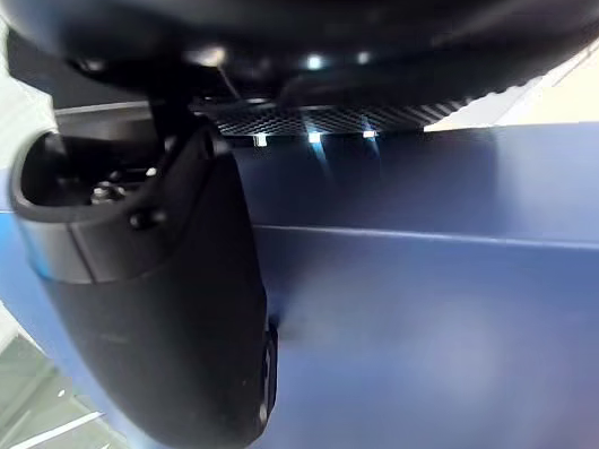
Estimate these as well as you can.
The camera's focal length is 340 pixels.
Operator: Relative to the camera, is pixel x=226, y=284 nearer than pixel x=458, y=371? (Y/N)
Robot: Y.
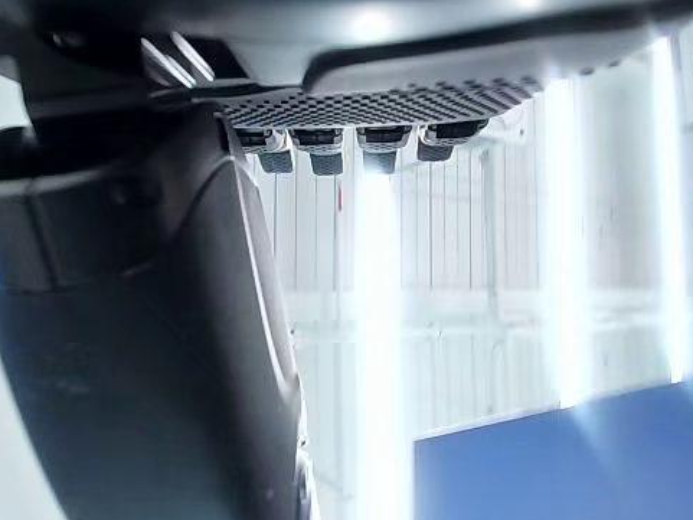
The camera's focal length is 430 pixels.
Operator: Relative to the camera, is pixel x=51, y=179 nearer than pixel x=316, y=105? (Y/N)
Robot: Y.
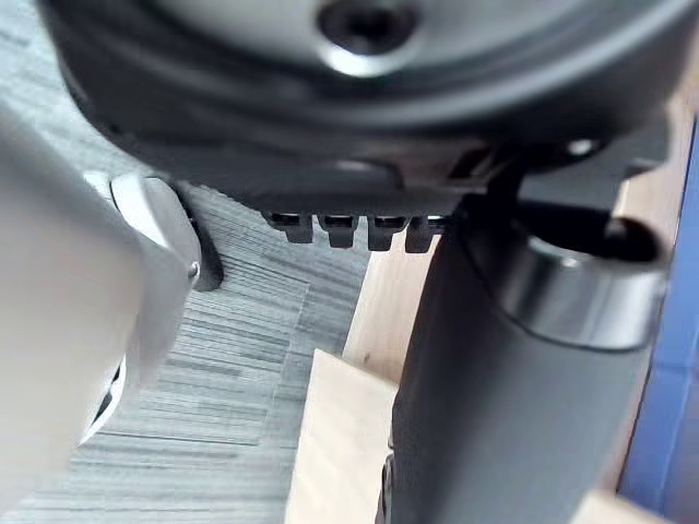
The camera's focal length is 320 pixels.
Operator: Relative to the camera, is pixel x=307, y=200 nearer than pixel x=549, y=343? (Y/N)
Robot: N.
